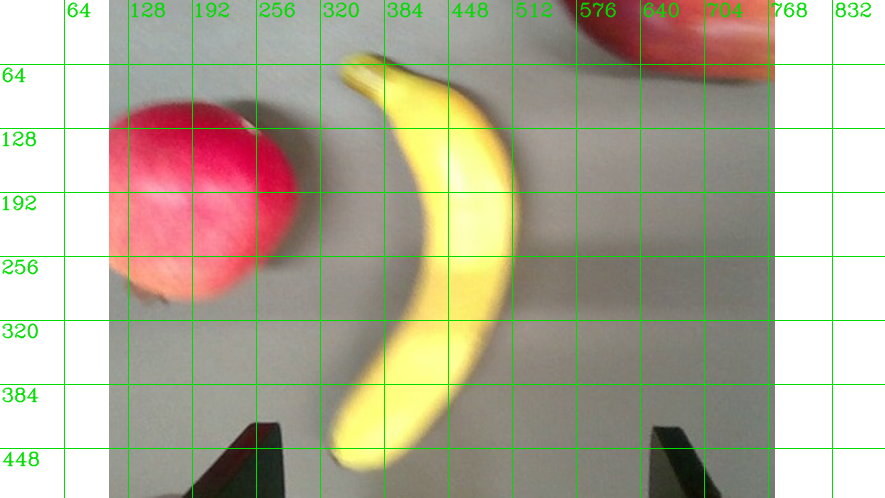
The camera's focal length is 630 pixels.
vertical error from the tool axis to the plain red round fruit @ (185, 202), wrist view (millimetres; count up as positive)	+64
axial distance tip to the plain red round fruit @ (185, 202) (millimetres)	65
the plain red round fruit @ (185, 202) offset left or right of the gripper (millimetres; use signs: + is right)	-105
